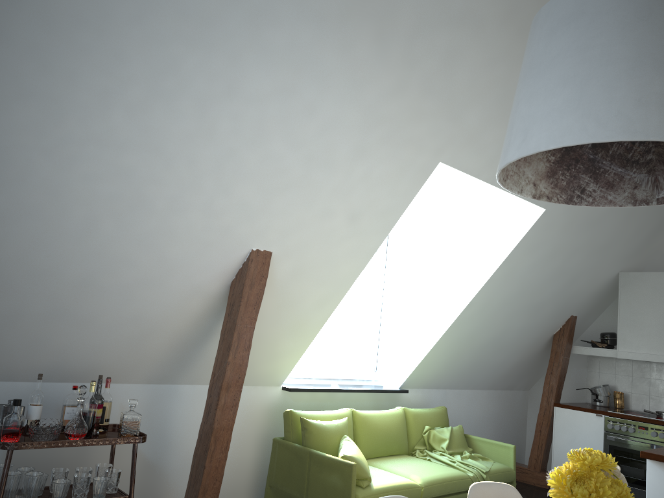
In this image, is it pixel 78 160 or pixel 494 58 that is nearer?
pixel 78 160

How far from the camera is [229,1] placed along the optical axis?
8.21 feet

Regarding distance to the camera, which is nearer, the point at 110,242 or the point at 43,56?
the point at 43,56

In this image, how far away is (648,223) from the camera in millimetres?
5733

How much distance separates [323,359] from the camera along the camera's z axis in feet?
86.3

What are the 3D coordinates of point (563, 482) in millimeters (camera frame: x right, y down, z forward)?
(662, 666, 1642)

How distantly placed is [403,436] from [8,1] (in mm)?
4163

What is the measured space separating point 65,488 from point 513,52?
3.50 meters

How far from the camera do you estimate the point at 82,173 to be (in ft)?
8.82

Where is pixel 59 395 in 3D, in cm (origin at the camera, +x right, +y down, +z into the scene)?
(-164, 88, 345)

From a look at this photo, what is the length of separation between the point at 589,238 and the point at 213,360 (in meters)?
3.62

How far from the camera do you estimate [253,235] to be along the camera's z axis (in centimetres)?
342

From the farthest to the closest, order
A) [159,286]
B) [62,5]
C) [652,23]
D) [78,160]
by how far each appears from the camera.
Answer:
[159,286], [78,160], [62,5], [652,23]

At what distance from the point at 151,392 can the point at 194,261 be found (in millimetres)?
1095

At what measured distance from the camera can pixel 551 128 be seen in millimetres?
1545

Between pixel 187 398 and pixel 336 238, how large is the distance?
5.06ft

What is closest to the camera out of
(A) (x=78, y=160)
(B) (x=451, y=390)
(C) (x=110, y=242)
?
(A) (x=78, y=160)

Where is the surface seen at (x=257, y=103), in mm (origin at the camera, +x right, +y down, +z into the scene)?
(-375, -728, 2878)

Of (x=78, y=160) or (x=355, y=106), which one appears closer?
(x=78, y=160)

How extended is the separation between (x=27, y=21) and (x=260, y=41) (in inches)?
38.0

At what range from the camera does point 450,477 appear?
4346mm

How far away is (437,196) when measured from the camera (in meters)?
4.65

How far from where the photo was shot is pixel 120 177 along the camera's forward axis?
2.79m
